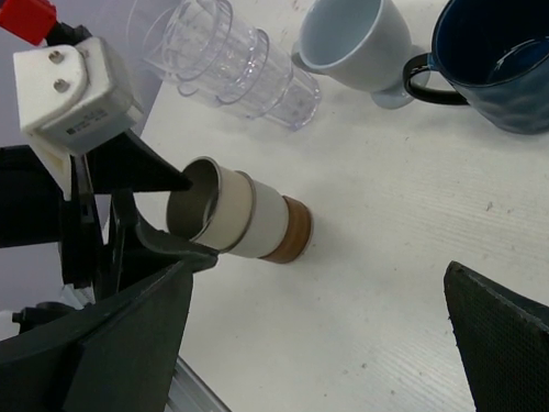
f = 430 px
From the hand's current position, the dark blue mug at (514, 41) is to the right.
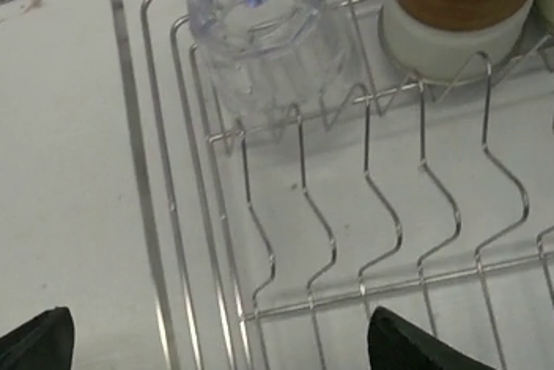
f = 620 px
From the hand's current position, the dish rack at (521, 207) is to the right.
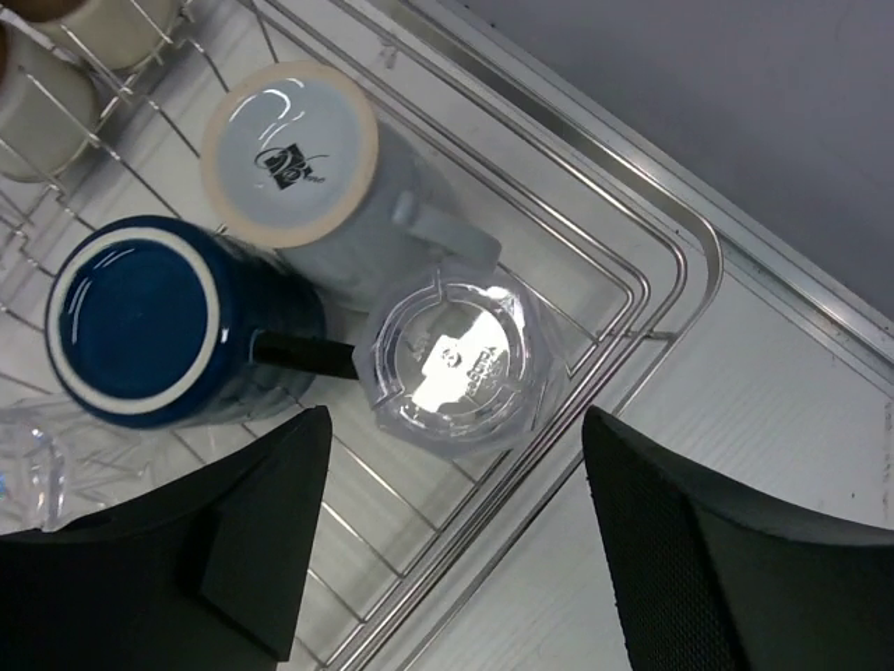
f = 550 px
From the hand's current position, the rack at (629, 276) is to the right.
